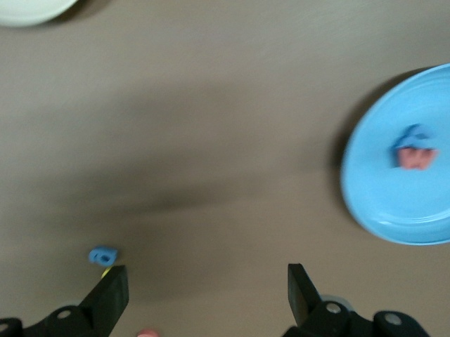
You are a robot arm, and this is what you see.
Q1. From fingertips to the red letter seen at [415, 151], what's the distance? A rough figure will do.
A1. 250 mm

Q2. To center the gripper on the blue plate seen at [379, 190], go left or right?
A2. Right

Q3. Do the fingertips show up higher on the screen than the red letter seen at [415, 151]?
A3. No

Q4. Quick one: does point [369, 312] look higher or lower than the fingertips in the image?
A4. Lower

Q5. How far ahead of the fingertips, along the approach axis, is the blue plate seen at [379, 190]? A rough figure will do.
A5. 145 mm

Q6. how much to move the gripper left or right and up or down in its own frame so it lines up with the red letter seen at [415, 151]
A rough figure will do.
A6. Right 208 mm, up 65 mm

